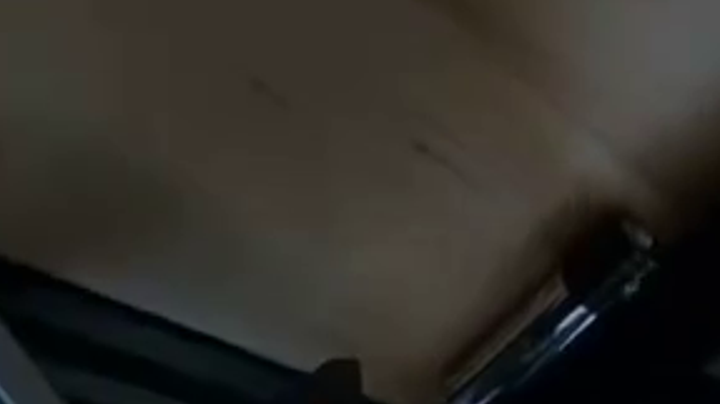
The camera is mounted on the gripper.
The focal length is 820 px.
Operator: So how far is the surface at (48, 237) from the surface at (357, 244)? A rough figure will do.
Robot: 4 cm
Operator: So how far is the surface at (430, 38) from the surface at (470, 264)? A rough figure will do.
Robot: 4 cm
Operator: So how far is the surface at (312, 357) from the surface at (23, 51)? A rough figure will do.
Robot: 6 cm
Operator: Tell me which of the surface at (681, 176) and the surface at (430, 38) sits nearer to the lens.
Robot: The surface at (430, 38)
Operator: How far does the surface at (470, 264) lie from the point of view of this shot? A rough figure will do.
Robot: 12 cm
